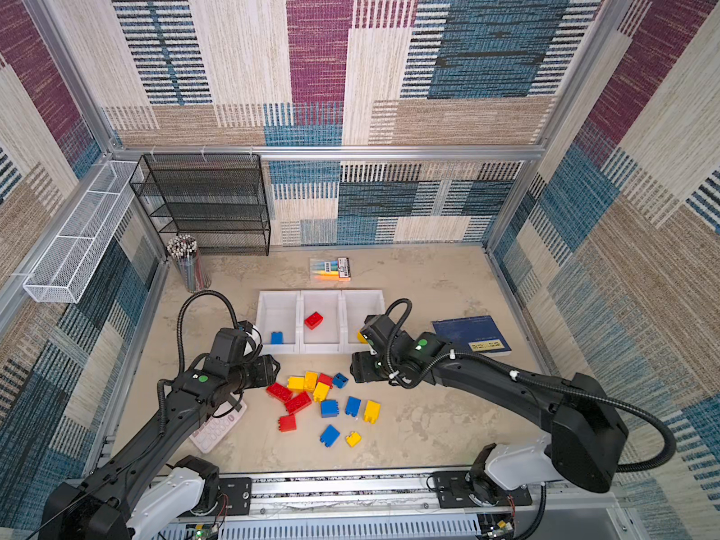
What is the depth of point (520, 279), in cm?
110.8
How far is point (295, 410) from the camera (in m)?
0.859
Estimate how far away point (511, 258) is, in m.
1.148
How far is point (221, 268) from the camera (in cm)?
117.8
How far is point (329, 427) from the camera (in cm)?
83.6
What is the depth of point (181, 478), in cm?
61.4
